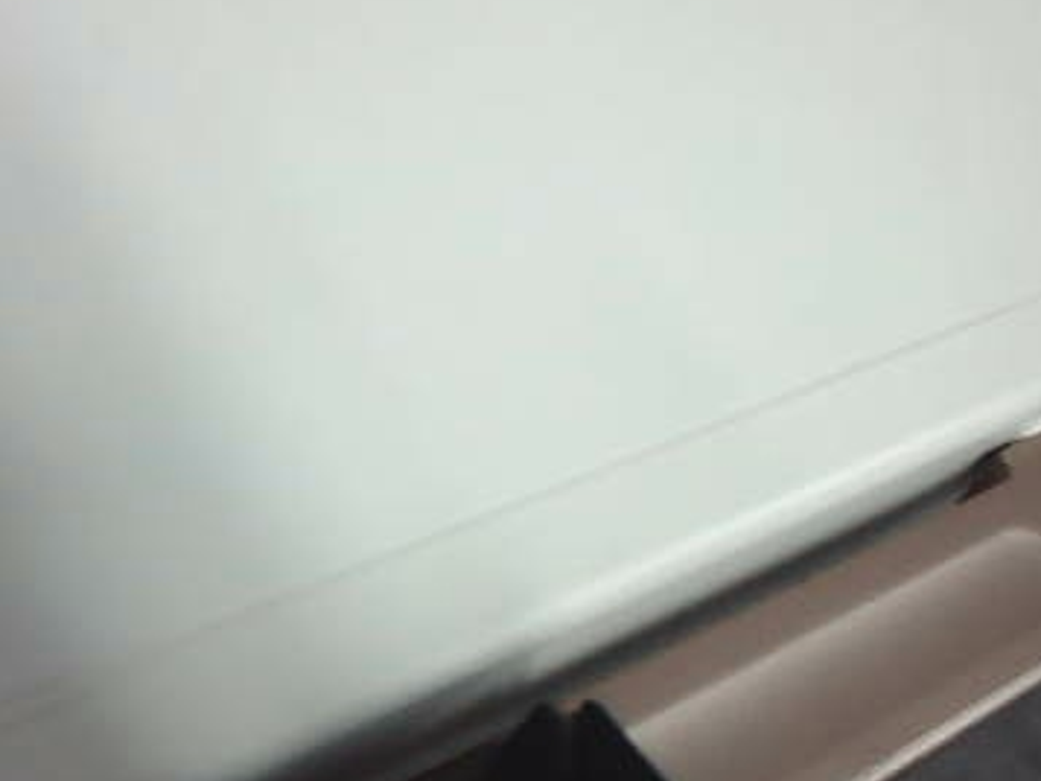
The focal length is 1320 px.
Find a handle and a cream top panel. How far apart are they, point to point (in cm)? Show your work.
Handle: pixel (870, 654), depth ≈ 14.8 cm
Cream top panel: pixel (435, 158), depth ≈ 15.7 cm
Offset in the image plane ≈ 7.6 cm
Depth offset = 15.7 − 14.8 = 0.9 cm
Total distance = √(offset in the image plane² + depth offset²) = √(7.6² + 0.9²) = 7.7 cm
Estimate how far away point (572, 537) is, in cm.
13.4
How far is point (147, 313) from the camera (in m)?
0.14
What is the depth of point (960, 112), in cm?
18.5
